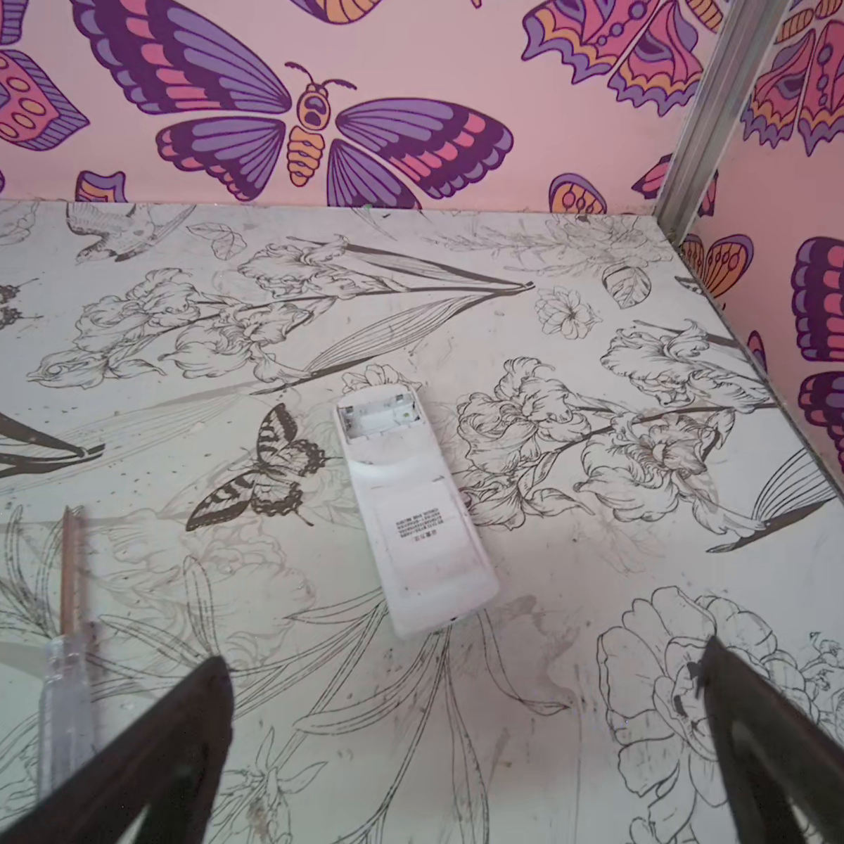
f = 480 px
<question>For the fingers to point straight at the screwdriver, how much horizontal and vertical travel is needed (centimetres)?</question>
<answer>Translate 17 cm left and 11 cm down.</answer>
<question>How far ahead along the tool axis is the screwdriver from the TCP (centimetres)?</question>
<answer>Close to 7 cm.</answer>
